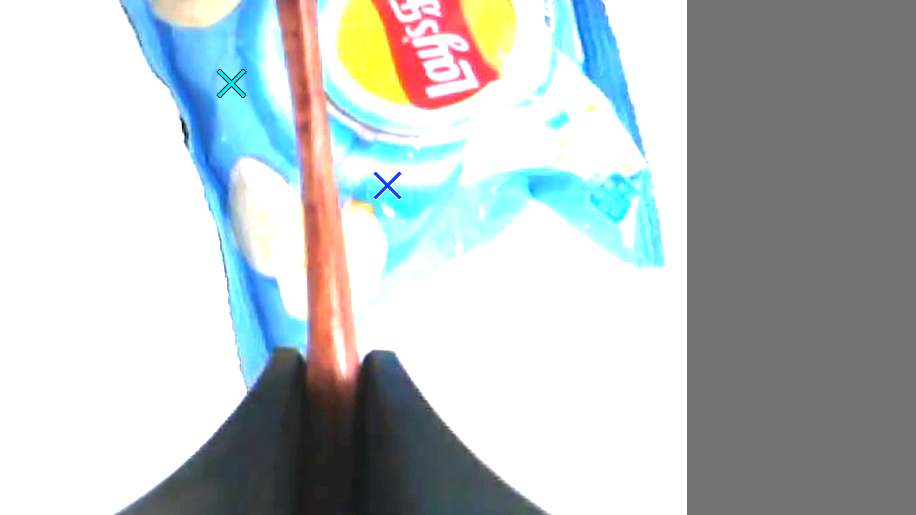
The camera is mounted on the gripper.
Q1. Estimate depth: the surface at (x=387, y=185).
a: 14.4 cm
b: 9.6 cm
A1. a: 14.4 cm

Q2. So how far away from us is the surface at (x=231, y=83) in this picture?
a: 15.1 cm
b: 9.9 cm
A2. a: 15.1 cm

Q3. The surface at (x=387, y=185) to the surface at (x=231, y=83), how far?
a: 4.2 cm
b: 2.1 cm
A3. a: 4.2 cm

